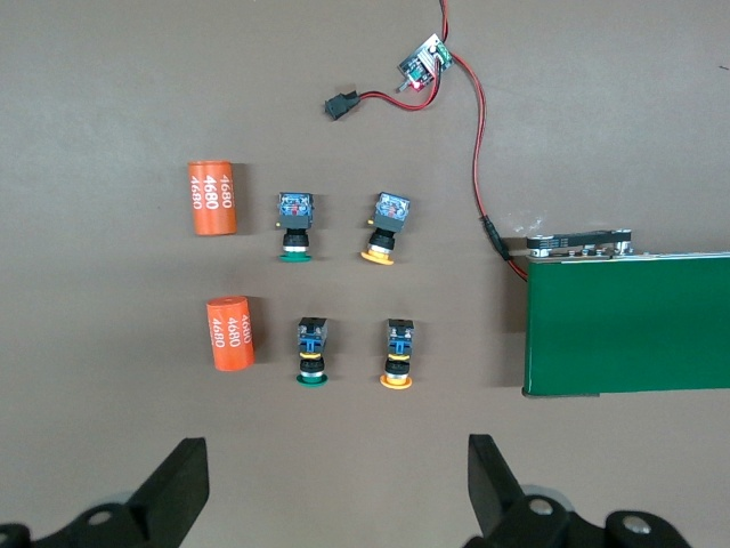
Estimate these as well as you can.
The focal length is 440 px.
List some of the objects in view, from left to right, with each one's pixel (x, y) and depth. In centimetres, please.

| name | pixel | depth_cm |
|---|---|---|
| orange cylinder | [211, 182] | 47.3 |
| orange cylinder | [228, 317] | 50.2 |
| small circuit board | [419, 69] | 47.6 |
| red black cable | [497, 242] | 51.7 |
| green box | [646, 322] | 46.7 |

